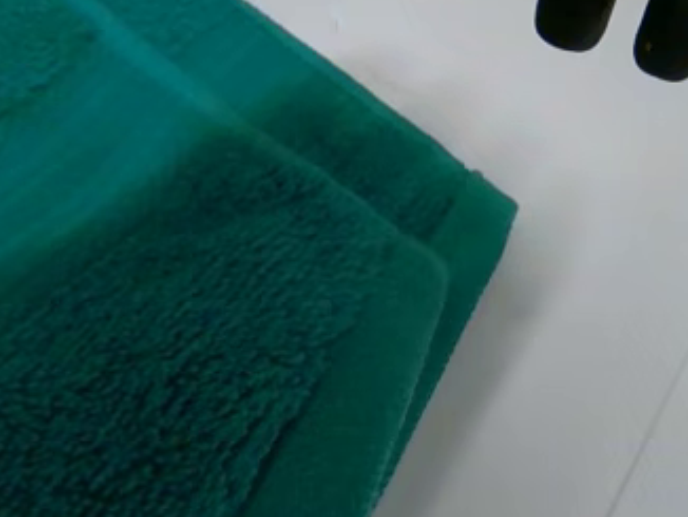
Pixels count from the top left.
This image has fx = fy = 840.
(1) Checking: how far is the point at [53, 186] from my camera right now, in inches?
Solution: 6.5
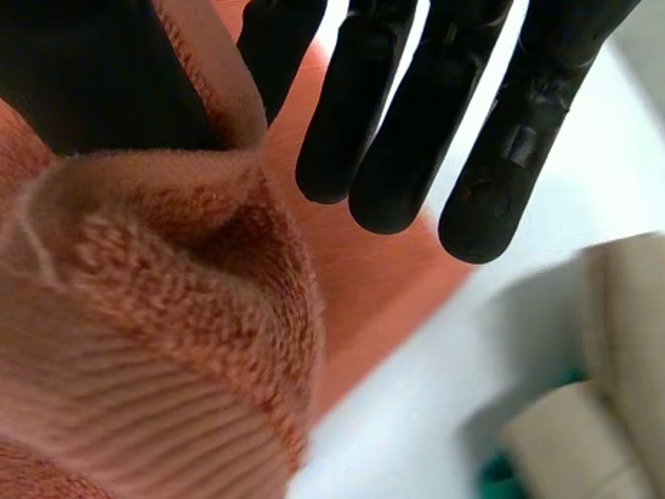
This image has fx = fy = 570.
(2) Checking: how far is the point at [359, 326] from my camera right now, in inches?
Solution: 9.4
